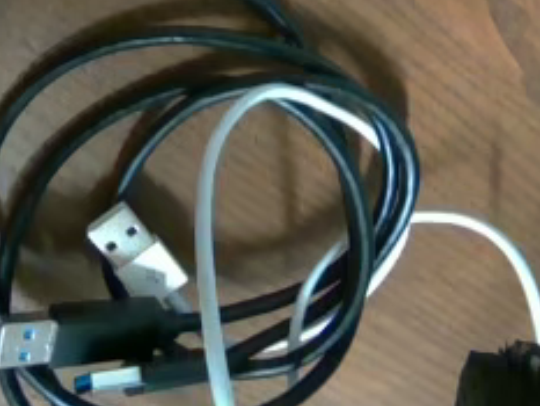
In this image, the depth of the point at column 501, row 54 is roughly 0.216 m.
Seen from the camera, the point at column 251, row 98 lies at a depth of 0.187 m.
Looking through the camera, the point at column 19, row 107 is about 0.166 m away.
